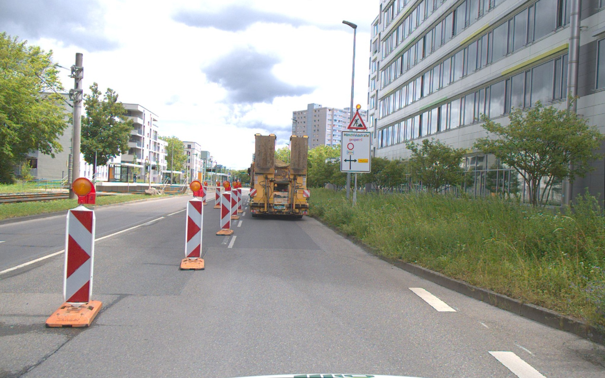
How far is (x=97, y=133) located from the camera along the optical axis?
7097 centimetres

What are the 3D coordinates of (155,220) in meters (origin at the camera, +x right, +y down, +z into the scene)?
(-5.89, 1.27, 19.67)

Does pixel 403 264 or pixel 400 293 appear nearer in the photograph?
pixel 400 293

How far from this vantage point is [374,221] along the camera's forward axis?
13515 mm

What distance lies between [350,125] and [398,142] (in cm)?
3131

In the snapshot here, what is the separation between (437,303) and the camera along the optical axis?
22.2 feet

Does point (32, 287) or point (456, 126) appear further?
point (456, 126)

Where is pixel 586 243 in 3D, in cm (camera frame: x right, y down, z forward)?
(377, 73, 686)

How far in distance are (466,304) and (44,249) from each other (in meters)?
8.81

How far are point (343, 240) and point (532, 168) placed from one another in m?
5.64

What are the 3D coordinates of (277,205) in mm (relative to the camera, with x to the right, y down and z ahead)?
(-1263, 771, 21370)

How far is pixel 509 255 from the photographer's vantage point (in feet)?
27.4

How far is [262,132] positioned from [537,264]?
15.3 metres

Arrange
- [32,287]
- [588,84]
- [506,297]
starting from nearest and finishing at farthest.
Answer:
[506,297]
[32,287]
[588,84]

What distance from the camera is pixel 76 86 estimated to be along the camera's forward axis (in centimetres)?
2941

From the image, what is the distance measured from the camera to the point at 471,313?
246 inches

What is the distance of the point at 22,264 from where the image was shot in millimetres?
8974

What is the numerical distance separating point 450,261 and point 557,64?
19617 millimetres

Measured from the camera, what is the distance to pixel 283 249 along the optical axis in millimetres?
11874

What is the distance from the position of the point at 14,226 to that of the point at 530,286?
47.8 feet

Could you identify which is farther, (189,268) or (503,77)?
(503,77)

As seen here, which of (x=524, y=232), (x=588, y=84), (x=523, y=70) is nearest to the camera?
(x=524, y=232)

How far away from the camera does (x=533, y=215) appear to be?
10067mm
